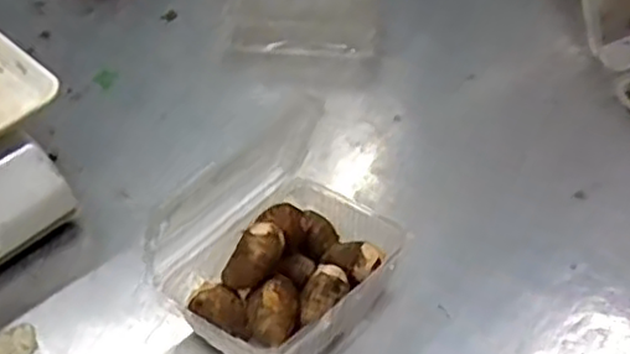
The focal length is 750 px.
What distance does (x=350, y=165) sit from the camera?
743mm

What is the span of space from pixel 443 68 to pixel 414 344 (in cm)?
34.3

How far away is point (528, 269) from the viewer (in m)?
0.657

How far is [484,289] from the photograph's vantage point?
2.097ft

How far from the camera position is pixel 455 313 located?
0.620m

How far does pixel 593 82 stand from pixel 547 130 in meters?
0.088

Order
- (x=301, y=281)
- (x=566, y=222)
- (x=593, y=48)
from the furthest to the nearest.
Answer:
(x=593, y=48) → (x=566, y=222) → (x=301, y=281)

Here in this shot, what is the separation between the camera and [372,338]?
59.5 cm

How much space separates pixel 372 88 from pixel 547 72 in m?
0.194

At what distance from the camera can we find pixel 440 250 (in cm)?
66.2

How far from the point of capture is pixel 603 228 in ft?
2.241

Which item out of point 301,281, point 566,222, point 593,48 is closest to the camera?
point 301,281

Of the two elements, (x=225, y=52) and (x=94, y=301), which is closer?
(x=94, y=301)

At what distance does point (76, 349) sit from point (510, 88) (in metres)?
0.495

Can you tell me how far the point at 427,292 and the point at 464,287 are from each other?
0.035 meters

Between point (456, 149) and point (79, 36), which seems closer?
point (456, 149)

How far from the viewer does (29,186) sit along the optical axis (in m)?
0.643

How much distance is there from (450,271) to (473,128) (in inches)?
7.09

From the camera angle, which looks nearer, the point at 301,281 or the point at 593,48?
the point at 301,281

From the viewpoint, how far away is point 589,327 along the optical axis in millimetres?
609

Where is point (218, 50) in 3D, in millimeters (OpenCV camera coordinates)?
(-107, -142, 853)

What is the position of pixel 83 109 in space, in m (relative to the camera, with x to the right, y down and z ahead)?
(-0.242, -0.071, 0.803)

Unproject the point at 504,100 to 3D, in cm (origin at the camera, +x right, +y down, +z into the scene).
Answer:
(19.8, -7.9, 77.9)
